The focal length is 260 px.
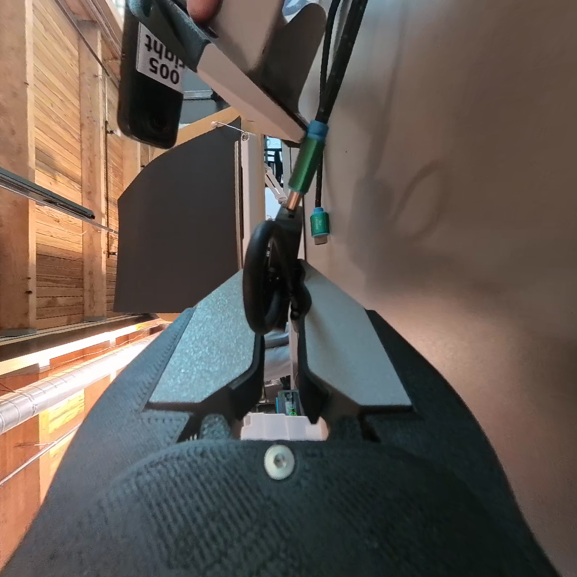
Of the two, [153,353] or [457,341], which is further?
[457,341]

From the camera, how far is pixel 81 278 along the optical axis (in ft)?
12.268

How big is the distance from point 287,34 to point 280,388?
118.8 centimetres

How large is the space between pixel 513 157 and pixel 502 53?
0.110ft

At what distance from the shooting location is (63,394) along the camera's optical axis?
2316mm

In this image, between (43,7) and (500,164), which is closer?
(500,164)

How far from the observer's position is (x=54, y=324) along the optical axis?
10.564 feet

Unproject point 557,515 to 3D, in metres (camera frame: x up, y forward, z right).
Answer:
(-0.061, 0.072, 0.072)

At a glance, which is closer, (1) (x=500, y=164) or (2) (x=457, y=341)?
(1) (x=500, y=164)

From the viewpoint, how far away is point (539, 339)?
74mm

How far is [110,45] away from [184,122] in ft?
18.269

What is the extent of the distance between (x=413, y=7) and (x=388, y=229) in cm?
10.5

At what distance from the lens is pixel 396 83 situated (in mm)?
139

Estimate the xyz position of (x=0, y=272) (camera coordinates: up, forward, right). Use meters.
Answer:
(0.161, 2.512, -2.919)

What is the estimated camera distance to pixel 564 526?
7.0 cm

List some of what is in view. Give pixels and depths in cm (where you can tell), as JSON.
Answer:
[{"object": "wooden wall", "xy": [44, 144], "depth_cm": 308.9}, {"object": "table", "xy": [440, 242], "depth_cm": 11.2}, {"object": "switch", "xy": [288, 223]}, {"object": "dark panel", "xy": [175, 226], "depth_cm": 44.0}]

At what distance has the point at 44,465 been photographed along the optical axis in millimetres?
2581

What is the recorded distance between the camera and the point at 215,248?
15.31 inches
